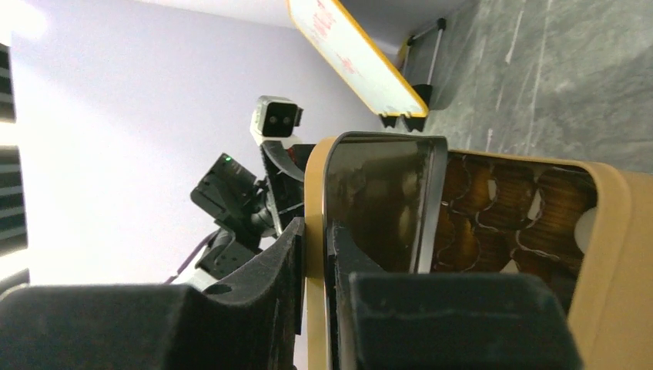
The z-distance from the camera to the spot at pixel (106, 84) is 77 cm.
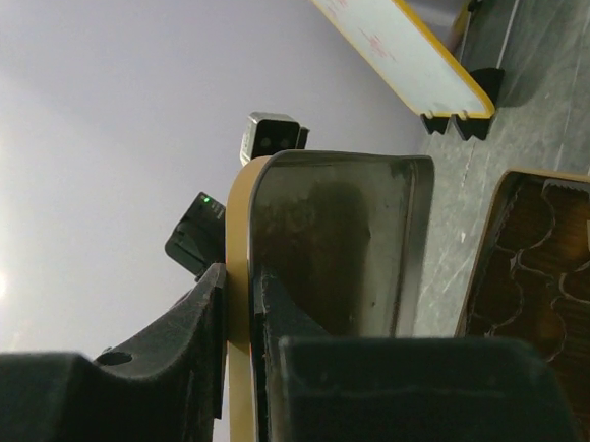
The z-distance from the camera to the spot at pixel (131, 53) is 79 cm.
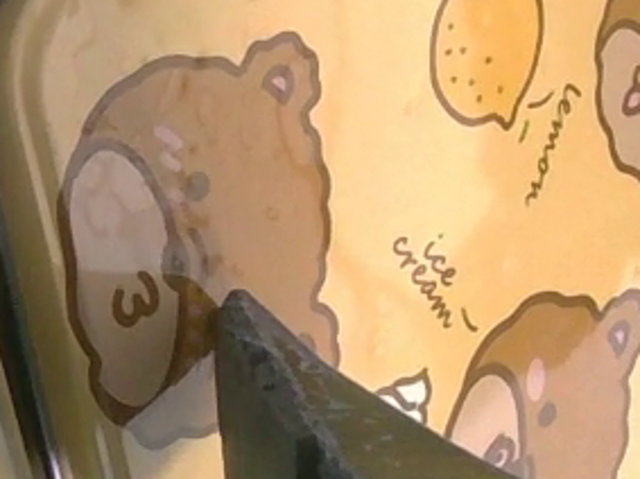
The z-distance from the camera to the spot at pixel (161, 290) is 14 cm.
